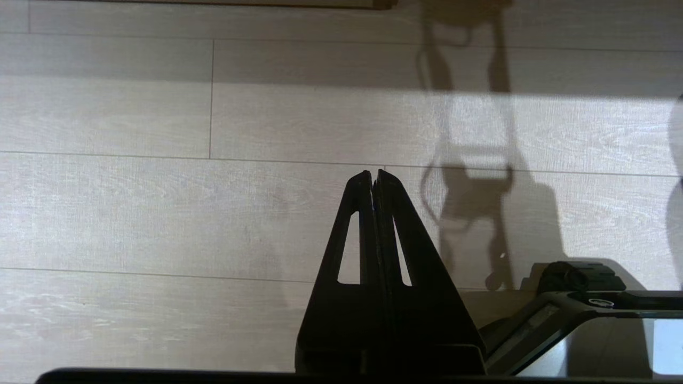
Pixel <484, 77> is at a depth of 0.557 m.
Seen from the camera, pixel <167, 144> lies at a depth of 0.578 m.
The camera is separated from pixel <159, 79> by 0.574 m.
